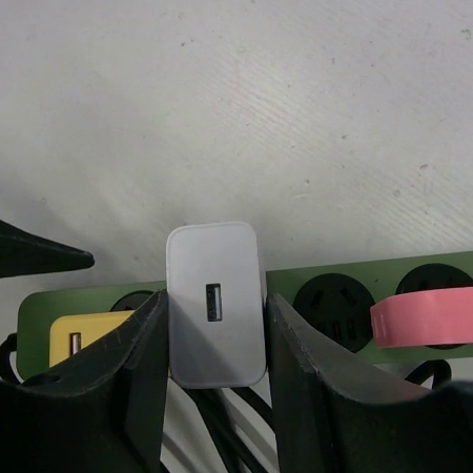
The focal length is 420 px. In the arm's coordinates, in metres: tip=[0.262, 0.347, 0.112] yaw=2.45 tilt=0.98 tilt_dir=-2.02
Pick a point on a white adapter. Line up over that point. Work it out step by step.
White adapter: pixel (216, 275)
Spot straight below the gripper: (219, 303)
Gap right in the image ~ 0.002 m
Gap up in the image ~ 0.010 m
Image right, in the arm's axes = (cos(yaw), sin(yaw)) = (cos(2.45), sin(2.45)) = (-0.770, 0.638)
Image up, in the arm's axes = (-sin(yaw), cos(yaw)) = (-0.638, -0.770)
Move = gap right * image right + gap up * image up = 0.002 * (-0.770, 0.638) + 0.010 * (-0.638, -0.770) = (-0.008, -0.006) m
Goal = tip + move = (0.262, 0.347) + (-0.008, -0.006) = (0.254, 0.341) m
Distance to move = sqrt((-0.008)**2 + (-0.006)**2) = 0.010 m
Lined up already (within 0.02 m)? 0.010 < 0.02, so yes
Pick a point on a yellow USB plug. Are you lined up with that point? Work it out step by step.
Yellow USB plug: pixel (73, 331)
Spot straight below the gripper: (219, 303)
Gap right in the image ~ -0.053 m
Gap up in the image ~ -0.011 m
Image right, in the arm's axes = (cos(yaw), sin(yaw)) = (cos(2.45), sin(2.45)) = (-0.770, 0.638)
Image up, in the arm's axes = (-sin(yaw), cos(yaw)) = (-0.638, -0.770)
Move = gap right * image right + gap up * image up = -0.053 * (-0.770, 0.638) + (-0.011) * (-0.638, -0.770) = (0.048, -0.025) m
Goal = tip + move = (0.262, 0.347) + (0.048, -0.025) = (0.310, 0.322) m
Distance to move = sqrt(0.048**2 + (-0.025)**2) = 0.054 m
Lined up (within 0.02 m)? 0.054 >= 0.02, so no
